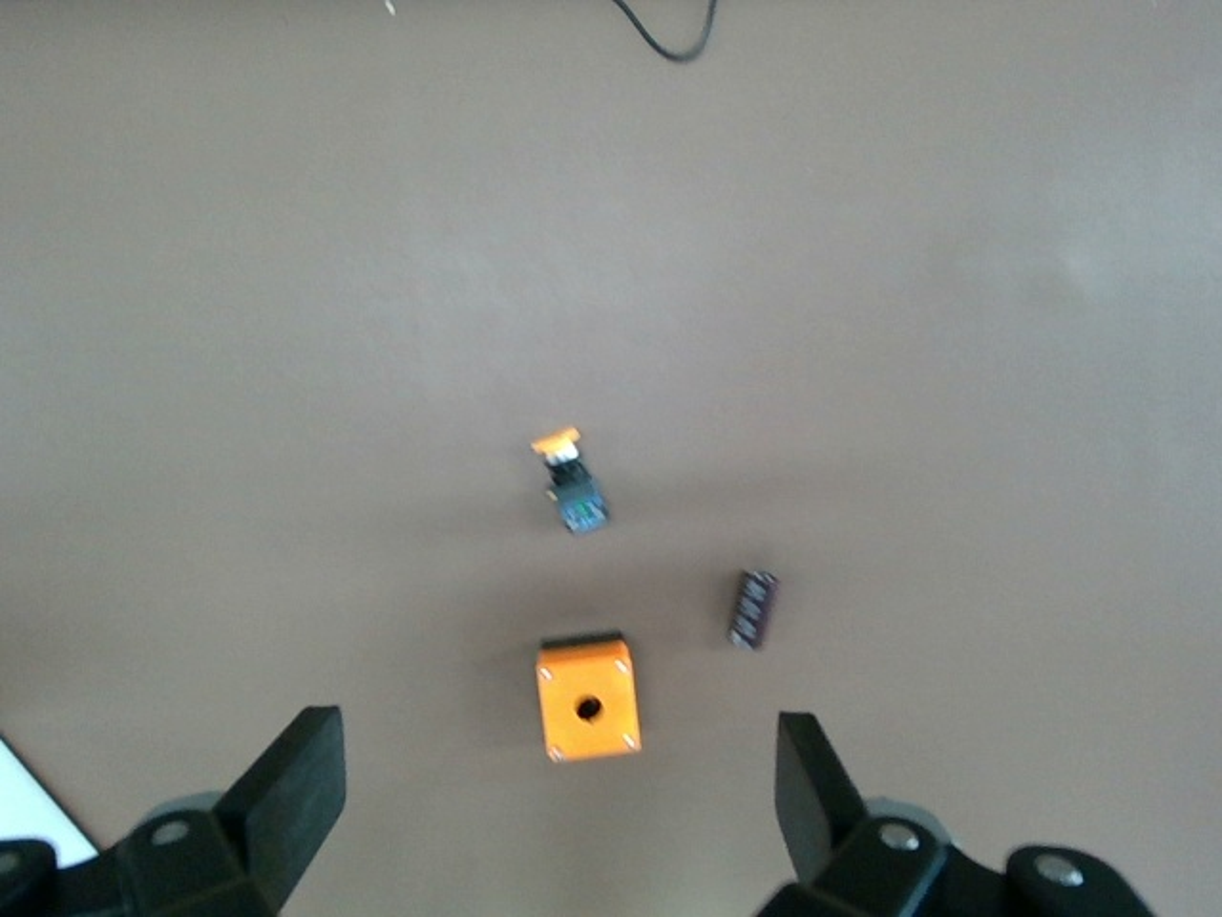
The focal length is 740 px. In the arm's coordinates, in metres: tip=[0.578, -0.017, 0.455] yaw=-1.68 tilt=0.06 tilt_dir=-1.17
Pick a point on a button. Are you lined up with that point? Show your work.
Button: at (571, 480)
Spot straight below the gripper: (567, 490)
Offset right in the image ≈ 0.003 m
Offset up in the image ≈ 0.007 m
Image right, in the arm's axes = (cos(yaw), sin(yaw)) = (cos(-1.68), sin(-1.68)) = (-0.109, -0.994)
Image up, in the arm's axes = (-sin(yaw), cos(yaw)) = (0.994, -0.109)
Move = offset right * image right + offset up * image up = 0.003 * (-0.109, -0.994) + 0.007 * (0.994, -0.109) = (0.007, -0.004) m
Target = tip + move = (0.578, -0.017) + (0.007, -0.004) = (0.585, -0.021) m
Length of the move = sqrt(0.007^2 + (-0.004)^2) = 0.008 m
Lined up (within 0.02 m)? 0.008 < 0.02, so yes
